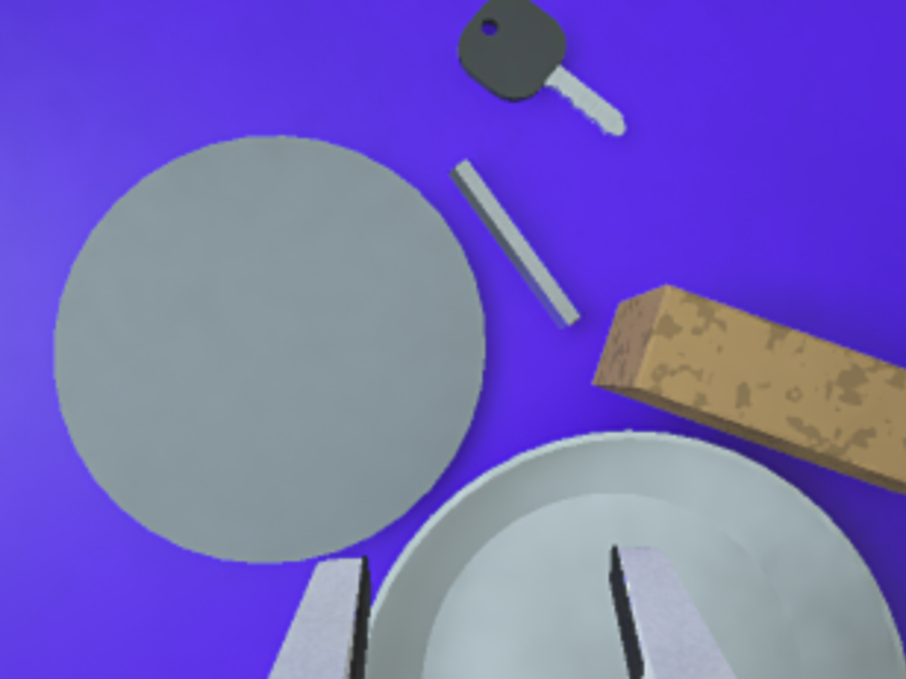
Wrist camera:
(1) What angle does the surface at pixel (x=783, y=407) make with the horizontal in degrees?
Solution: 0
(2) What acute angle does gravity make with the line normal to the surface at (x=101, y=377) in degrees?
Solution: 0
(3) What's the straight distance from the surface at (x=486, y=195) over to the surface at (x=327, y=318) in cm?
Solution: 4.3
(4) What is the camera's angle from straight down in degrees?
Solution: 3
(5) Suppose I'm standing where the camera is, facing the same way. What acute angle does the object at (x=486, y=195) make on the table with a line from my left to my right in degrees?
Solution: 55
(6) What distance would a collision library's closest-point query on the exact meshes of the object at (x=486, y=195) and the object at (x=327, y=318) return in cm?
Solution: 0.7
